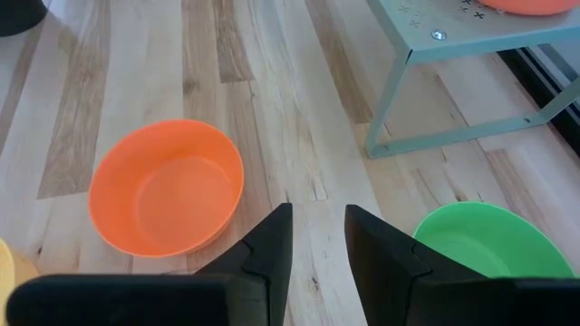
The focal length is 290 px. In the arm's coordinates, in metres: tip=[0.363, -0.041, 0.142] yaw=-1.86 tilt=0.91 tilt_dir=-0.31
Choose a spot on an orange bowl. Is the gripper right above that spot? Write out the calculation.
Orange bowl: at (168, 184)
Where the gripper would land: (301, 284)
Offset right in the picture ≈ -0.122 m
Offset up in the picture ≈ 0.086 m
Picture right, in the arm's axes = (cos(yaw), sin(yaw)) = (cos(-1.86), sin(-1.86)) = (-0.285, -0.958)
Picture up, in the arm's axes = (-sin(yaw), cos(yaw)) = (0.958, -0.285)
Move = offset right × picture right + offset up × picture up = -0.122 × (-0.285, -0.958) + 0.086 × (0.958, -0.285) = (0.117, 0.092) m
New position = tip + move = (0.363, -0.041) + (0.117, 0.092) = (0.480, 0.051) m
Length of the move = √(0.117² + 0.092²) = 0.149 m
Lined up (within 0.02 m)? 0.149 ≥ 0.02, so no
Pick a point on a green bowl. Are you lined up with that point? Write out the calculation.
Green bowl: at (472, 230)
Where the gripper would land: (301, 284)
Offset right in the picture ≈ 0.136 m
Offset up in the picture ≈ 0.036 m
Picture right, in the arm's axes = (cos(yaw), sin(yaw)) = (cos(-1.86), sin(-1.86)) = (-0.285, -0.958)
Picture up, in the arm's axes = (-sin(yaw), cos(yaw)) = (0.958, -0.285)
Move = offset right × picture right + offset up × picture up = 0.136 × (-0.285, -0.958) + 0.036 × (0.958, -0.285) = (-0.004, -0.141) m
New position = tip + move = (0.363, -0.041) + (-0.004, -0.141) = (0.359, -0.182) m
Length of the move = √((-0.004)² + (-0.141)²) = 0.141 m
Lined up (within 0.02 m)? 0.141 ≥ 0.02, so no
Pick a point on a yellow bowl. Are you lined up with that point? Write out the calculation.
Yellow bowl: at (16, 267)
Where the gripper would land: (301, 284)
Offset right in the picture ≈ -0.196 m
Offset up in the picture ≈ 0.003 m
Picture right, in the arm's axes = (cos(yaw), sin(yaw)) = (cos(-1.86), sin(-1.86)) = (-0.285, -0.958)
Picture up, in the arm's axes = (-sin(yaw), cos(yaw)) = (0.958, -0.285)
Move = offset right × picture right + offset up × picture up = -0.196 × (-0.285, -0.958) + 0.003 × (0.958, -0.285) = (0.059, 0.187) m
New position = tip + move = (0.363, -0.041) + (0.059, 0.187) = (0.422, 0.146) m
Length of the move = √(0.059² + 0.187²) = 0.196 m
Lined up (within 0.02 m)? 0.196 ≥ 0.02, so no
